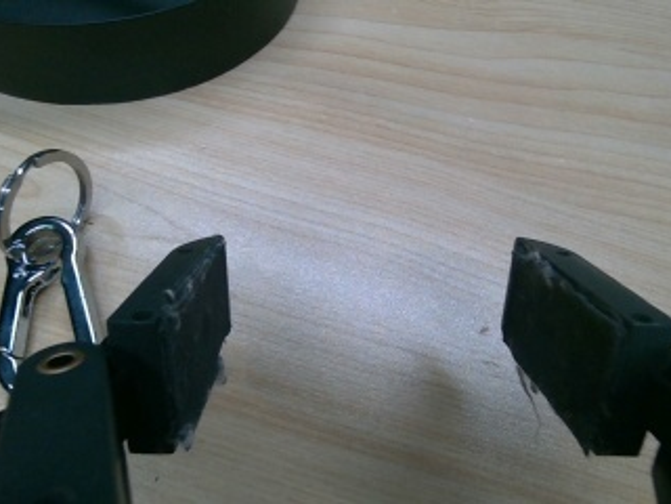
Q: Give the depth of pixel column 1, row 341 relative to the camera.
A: I'd estimate 10.8 cm.
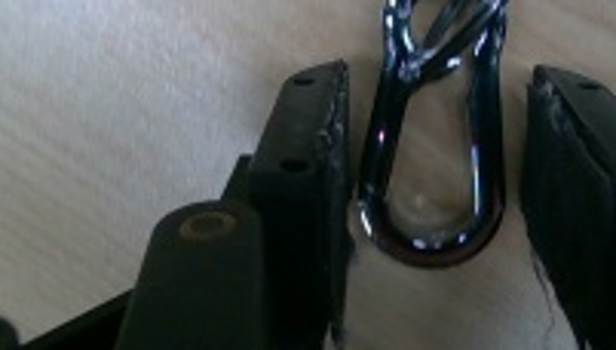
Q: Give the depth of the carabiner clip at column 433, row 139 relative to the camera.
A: I'd estimate 9.4 cm.
